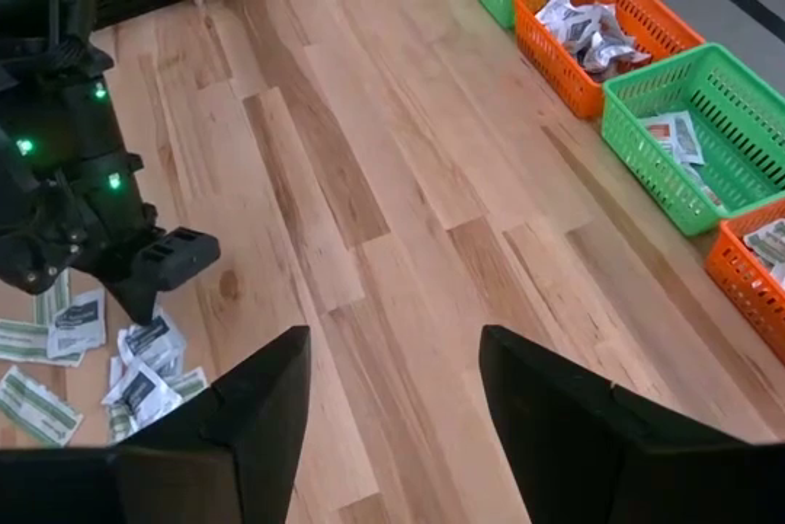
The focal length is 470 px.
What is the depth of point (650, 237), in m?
0.393
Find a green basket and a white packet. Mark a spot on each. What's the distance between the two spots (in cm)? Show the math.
Green basket: at (753, 131), depth ≈ 39.4 cm
White packet: at (79, 326), depth ≈ 41.5 cm
Difference in the image plane ≈ 60.5 cm
Depth difference = 41.5 - 39.4 = 2.1 cm
Straight-line distance = √(difference in the image plane² + depth difference²) = √(60.5² + 2.1²) = 60.5 cm
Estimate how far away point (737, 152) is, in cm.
41.0
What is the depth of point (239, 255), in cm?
43.3
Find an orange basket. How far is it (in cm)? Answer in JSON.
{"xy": [650, 22], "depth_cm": 44.9}
